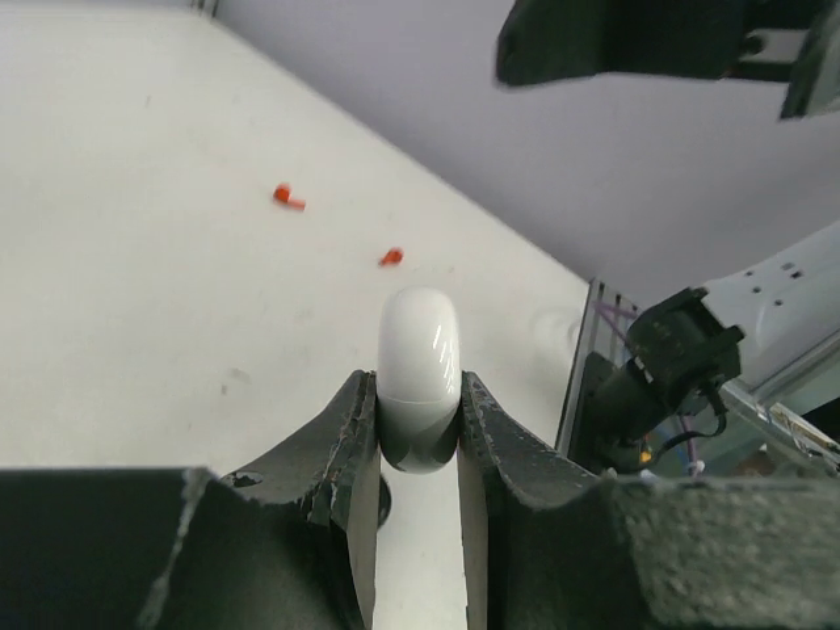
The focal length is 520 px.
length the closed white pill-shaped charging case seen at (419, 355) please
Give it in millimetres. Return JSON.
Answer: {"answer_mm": 46}
